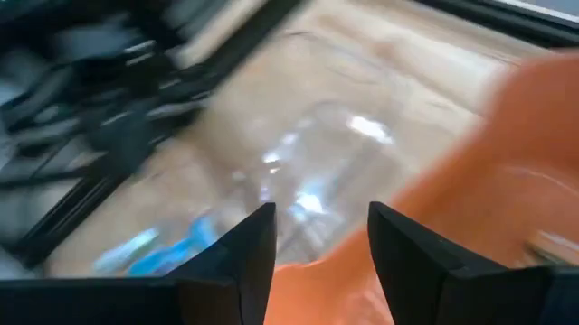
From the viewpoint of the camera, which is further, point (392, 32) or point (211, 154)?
point (211, 154)

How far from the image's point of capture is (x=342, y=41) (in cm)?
43.4

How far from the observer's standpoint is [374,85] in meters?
0.38

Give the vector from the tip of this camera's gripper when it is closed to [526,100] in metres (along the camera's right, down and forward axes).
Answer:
(0.147, -0.061, 0.090)

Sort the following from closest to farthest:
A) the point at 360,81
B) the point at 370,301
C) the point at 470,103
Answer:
1. the point at 370,301
2. the point at 470,103
3. the point at 360,81

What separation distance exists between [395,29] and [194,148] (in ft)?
1.18

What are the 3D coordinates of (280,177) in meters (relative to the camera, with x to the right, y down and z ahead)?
(-0.021, 0.019, 0.386)

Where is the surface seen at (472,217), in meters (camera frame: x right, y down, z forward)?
(0.156, 0.048, 0.257)

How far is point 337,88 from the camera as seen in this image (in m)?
0.40

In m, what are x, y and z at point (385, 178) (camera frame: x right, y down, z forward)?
(0.098, 0.017, 0.321)

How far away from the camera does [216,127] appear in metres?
0.49

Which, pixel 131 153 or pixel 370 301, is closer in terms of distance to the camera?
pixel 370 301

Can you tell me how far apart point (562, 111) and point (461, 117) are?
0.11 m

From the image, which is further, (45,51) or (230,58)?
(230,58)

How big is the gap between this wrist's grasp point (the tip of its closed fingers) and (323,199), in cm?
23.8

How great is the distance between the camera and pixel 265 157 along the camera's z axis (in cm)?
41.1

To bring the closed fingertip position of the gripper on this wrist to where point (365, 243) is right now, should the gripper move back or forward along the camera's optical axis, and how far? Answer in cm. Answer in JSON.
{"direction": "forward", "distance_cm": 14.1}

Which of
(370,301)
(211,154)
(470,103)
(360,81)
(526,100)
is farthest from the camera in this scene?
(211,154)

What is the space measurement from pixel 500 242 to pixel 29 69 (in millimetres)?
473

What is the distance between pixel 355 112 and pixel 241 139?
0.18 m

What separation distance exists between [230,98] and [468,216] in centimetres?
39.4

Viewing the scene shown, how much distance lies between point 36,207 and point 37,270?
153 millimetres

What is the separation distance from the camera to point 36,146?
29.4 cm

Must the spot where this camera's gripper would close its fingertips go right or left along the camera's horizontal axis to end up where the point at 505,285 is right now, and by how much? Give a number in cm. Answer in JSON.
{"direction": "right", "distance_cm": 2.1}

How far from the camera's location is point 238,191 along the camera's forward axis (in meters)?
0.41

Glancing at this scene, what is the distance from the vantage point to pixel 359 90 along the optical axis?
0.38m

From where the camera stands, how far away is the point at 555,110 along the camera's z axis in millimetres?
200
